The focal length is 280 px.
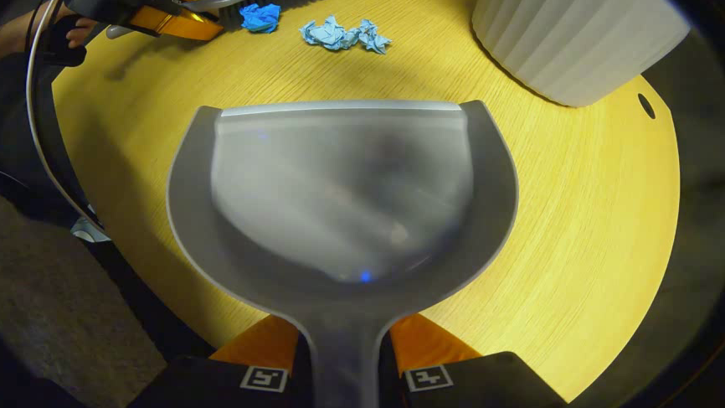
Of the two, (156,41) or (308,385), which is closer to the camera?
(308,385)

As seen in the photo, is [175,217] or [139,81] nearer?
[175,217]

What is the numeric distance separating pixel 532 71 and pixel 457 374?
0.909ft

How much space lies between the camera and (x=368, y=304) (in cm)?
13.2

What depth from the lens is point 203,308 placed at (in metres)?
0.186

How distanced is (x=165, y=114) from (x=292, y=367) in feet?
0.928

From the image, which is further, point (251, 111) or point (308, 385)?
point (251, 111)

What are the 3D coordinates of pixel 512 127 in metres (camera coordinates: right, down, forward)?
(0.144, -0.078, 0.215)

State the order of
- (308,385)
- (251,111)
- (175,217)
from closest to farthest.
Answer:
(308,385) → (175,217) → (251,111)

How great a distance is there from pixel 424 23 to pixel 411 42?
4.5cm

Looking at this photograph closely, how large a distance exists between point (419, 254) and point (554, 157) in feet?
0.598

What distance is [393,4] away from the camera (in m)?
0.235

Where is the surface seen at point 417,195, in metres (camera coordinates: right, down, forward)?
(0.037, -0.006, 0.178)

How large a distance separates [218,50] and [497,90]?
306mm

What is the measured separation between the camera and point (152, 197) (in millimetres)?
198

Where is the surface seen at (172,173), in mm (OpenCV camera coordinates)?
(-113, -19, 129)

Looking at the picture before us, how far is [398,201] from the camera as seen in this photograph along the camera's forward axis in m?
0.177

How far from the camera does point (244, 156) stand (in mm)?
172

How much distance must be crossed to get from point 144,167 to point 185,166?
0.403 feet

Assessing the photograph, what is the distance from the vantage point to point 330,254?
0.546 ft

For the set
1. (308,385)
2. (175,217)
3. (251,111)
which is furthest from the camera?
(251,111)

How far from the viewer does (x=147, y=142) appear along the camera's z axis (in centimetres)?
20.5

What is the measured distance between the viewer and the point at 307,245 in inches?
6.55
